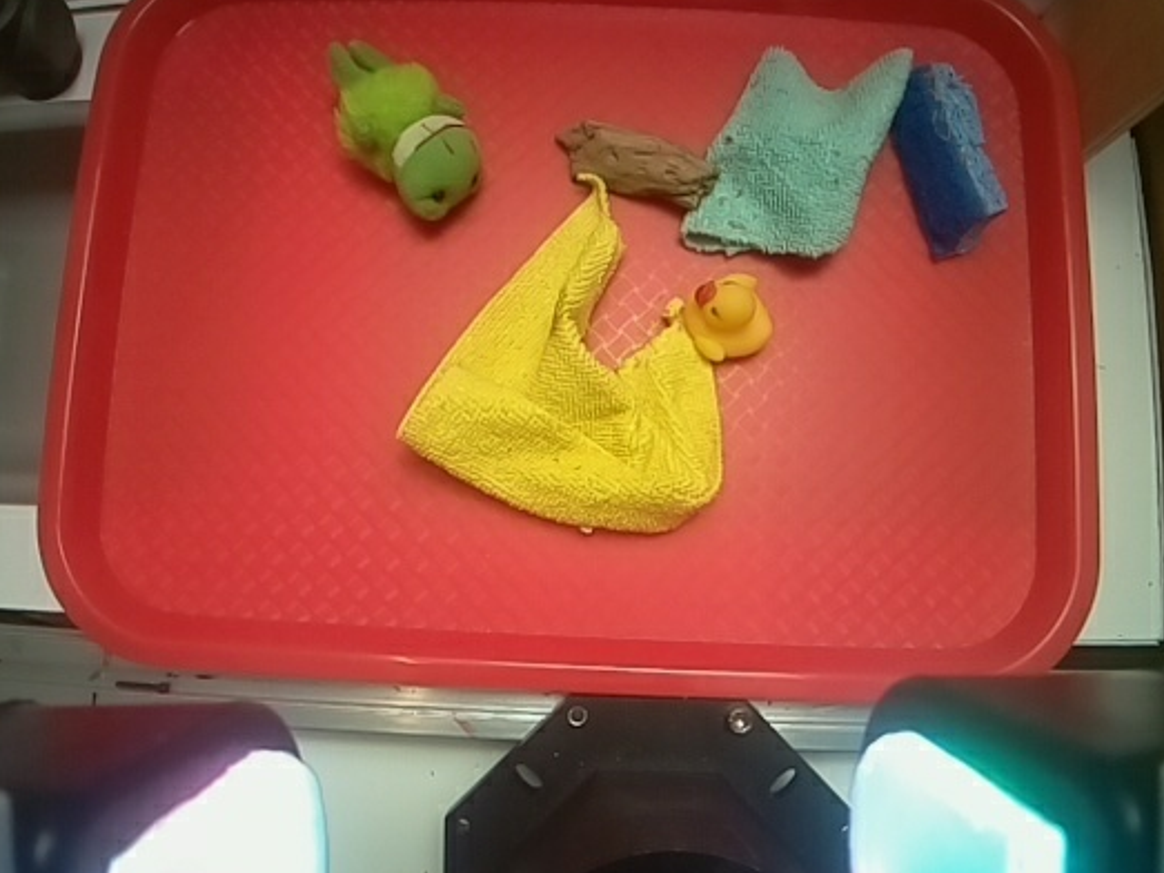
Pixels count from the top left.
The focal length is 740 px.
| breadth of the wood chip at pixel (x=637, y=157) (centimeters) | 2.7 |
| gripper opening for the dark blue sponge at pixel (x=947, y=152) (centimeters) | 3.2 |
| measured distance the rubber duck at pixel (x=726, y=319) to the red tray at pixel (x=132, y=486) (centimeters) | 25.4 |
| the wood chip at pixel (x=637, y=157) z-depth (centimeters) | 30.1 |
| longest extent of the dark blue sponge at pixel (x=947, y=152) (centimeters) | 8.0 |
| the yellow cloth at pixel (x=566, y=401) → the light blue cloth at pixel (x=804, y=148) length (centimeters) | 14.6 |
